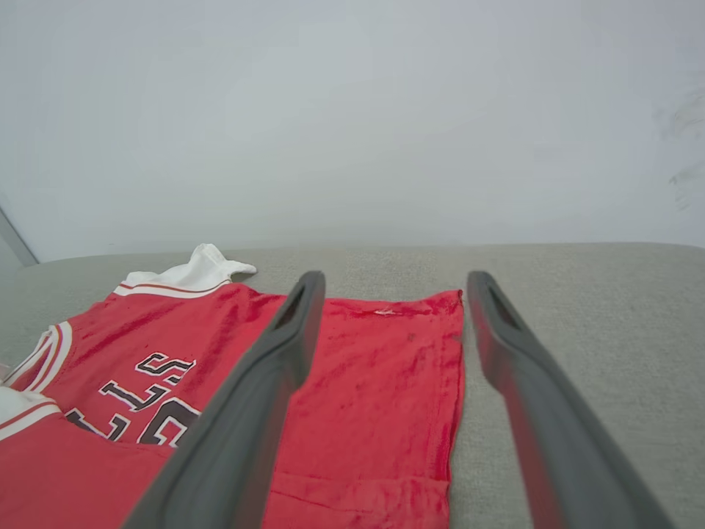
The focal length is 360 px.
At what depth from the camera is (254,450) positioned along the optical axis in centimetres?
6.4

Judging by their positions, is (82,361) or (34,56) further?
(34,56)

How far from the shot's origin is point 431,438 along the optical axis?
22.7 centimetres

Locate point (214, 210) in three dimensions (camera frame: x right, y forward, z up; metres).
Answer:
(-0.272, 0.740, 0.108)

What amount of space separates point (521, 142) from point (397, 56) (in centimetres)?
22.5

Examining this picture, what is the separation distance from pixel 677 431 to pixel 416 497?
0.172 meters

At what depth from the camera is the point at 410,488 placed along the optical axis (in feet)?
0.678

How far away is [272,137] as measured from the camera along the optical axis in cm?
62.7

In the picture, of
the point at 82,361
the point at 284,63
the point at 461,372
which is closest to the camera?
the point at 461,372

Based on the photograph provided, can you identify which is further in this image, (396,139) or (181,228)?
(181,228)

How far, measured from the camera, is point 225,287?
39.2cm

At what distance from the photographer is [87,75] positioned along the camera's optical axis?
2.154 feet

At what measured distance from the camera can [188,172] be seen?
708mm

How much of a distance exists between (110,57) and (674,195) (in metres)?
0.951

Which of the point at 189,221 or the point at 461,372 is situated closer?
the point at 461,372

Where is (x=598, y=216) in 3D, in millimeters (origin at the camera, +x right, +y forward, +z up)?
(405, 551, 80)

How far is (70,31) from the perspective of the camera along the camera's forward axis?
622 mm

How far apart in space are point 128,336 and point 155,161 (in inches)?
17.94

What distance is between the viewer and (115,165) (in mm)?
746

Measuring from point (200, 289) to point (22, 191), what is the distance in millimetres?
739

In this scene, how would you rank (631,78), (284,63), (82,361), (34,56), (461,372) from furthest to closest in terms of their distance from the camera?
(34,56)
(284,63)
(631,78)
(82,361)
(461,372)

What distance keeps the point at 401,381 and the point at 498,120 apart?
43.6cm

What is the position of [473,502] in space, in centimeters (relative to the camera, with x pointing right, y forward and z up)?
(6.8, 19.6, -13.5)
